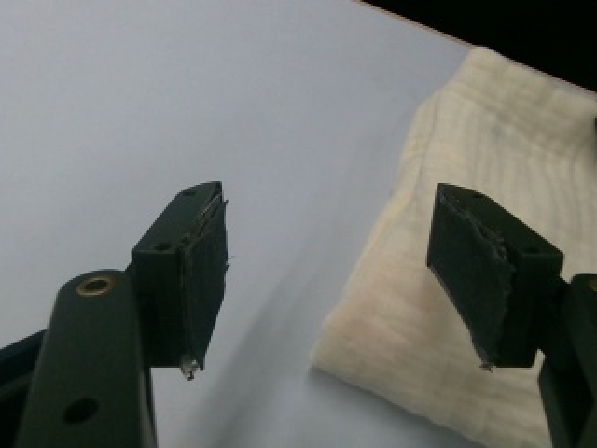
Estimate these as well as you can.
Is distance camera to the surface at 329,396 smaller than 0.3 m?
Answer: yes
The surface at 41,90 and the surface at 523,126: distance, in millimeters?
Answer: 229
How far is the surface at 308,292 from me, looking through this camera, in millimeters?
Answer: 155
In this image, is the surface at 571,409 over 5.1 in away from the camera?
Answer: no
